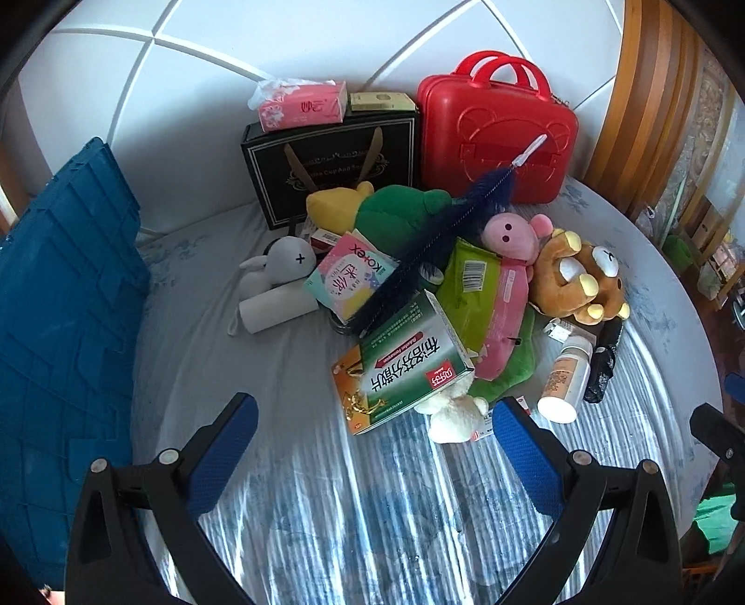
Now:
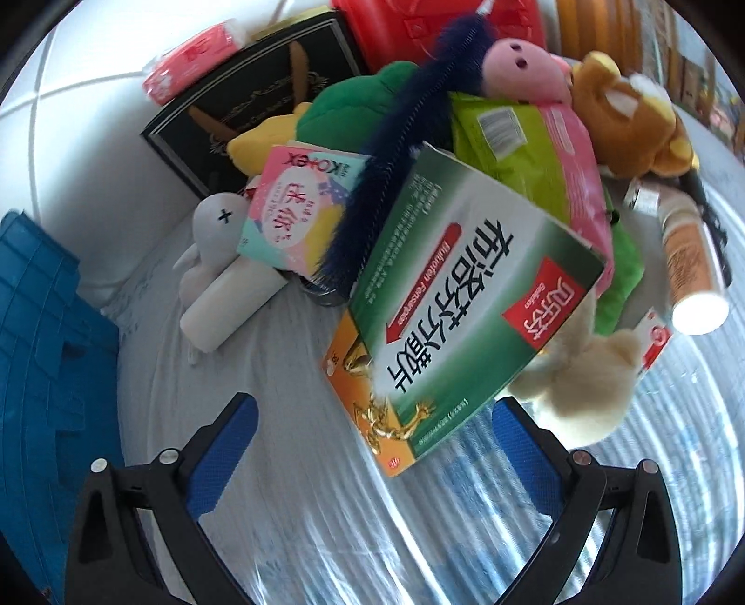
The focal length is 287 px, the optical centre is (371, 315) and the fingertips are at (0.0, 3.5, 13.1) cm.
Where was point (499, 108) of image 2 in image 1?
[479, 260]
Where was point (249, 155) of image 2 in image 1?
[320, 212]
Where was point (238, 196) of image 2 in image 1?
[308, 244]
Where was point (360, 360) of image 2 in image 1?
[357, 371]
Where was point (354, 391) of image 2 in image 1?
[348, 385]
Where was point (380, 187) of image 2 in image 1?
[395, 286]
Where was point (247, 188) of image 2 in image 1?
[311, 234]
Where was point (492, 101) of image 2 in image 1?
[479, 251]
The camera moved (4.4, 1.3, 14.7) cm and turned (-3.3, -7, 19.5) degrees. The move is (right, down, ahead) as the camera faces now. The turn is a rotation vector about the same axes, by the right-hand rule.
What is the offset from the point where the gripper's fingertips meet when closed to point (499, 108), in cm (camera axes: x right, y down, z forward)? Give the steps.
In image 1: (479, 260)
Lens distortion: too large to triangulate
Depth ≈ 13.9 cm
Right of the camera ≈ 8.5 cm
Down from the camera ≈ -13.8 cm
Offset = (right, down, depth) - fingertips = (8.5, -13.8, 13.9) - (0.0, 3.5, 13.1) = (8.5, -17.3, 0.8) cm
Would the fingertips close on that exact spot? no
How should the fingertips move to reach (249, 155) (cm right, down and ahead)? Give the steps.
In image 1: (320, 212)
Lens distortion: too large to triangulate
Depth ≈ 22.2 cm
Right of the camera ≈ -11.5 cm
Down from the camera ≈ -15.1 cm
Offset = (right, down, depth) - fingertips = (-11.5, -15.1, 22.2) - (0.0, 3.5, 13.1) = (-11.5, -18.6, 9.1) cm
Would the fingertips close on that exact spot? no
